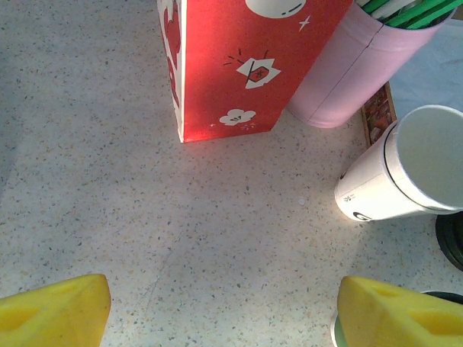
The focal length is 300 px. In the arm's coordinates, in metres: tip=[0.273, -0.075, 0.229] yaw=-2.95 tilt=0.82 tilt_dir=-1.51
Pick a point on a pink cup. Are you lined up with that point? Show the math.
Pink cup: at (348, 69)
Where the gripper would land, going straight down: (194, 287)
Error right in the image ≈ 0.131 m
Error up in the image ≈ 0.192 m
Image right, in the arm's axes = (cos(yaw), sin(yaw)) = (cos(-2.95), sin(-2.95)) = (-0.982, -0.190)
Image up, in the arm's axes = (-sin(yaw), cos(yaw)) = (0.190, -0.982)
Move = error right × image right + error up × image up = 0.131 × (-0.982, -0.190) + 0.192 × (0.190, -0.982) = (-0.092, -0.213) m
Target = tip + move = (0.273, -0.075) + (-0.092, -0.213) = (0.181, -0.288) m
Length of the move = √((-0.092)² + (-0.213)²) = 0.232 m
Lined up (within 0.02 m)? 0.232 ≥ 0.02, so no
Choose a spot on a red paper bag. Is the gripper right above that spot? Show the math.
Red paper bag: at (234, 60)
Where the gripper would land, going straight down: (194, 287)
Error right in the image ≈ 0.017 m
Error up in the image ≈ 0.158 m
Image right, in the arm's axes = (cos(yaw), sin(yaw)) = (cos(-2.95), sin(-2.95)) = (-0.982, -0.190)
Image up, in the arm's axes = (-sin(yaw), cos(yaw)) = (0.190, -0.982)
Move = error right × image right + error up × image up = 0.017 × (-0.982, -0.190) + 0.158 × (0.190, -0.982) = (0.013, -0.158) m
Target = tip + move = (0.273, -0.075) + (0.013, -0.158) = (0.286, -0.233) m
Length of the move = √(0.013² + (-0.158)²) = 0.159 m
Lined up (within 0.02 m)? 0.159 ≥ 0.02, so no
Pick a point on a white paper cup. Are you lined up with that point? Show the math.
White paper cup: at (402, 175)
Where the gripper would land, going straight down: (194, 287)
Error right in the image ≈ 0.146 m
Error up in the image ≈ 0.081 m
Image right, in the arm's axes = (cos(yaw), sin(yaw)) = (cos(-2.95), sin(-2.95)) = (-0.982, -0.190)
Image up, in the arm's axes = (-sin(yaw), cos(yaw)) = (0.190, -0.982)
Move = error right × image right + error up × image up = 0.146 × (-0.982, -0.190) + 0.081 × (0.190, -0.982) = (-0.128, -0.107) m
Target = tip + move = (0.273, -0.075) + (-0.128, -0.107) = (0.145, -0.182) m
Length of the move = √((-0.128)² + (-0.107)²) = 0.167 m
Lined up (within 0.02 m)? 0.167 ≥ 0.02, so no
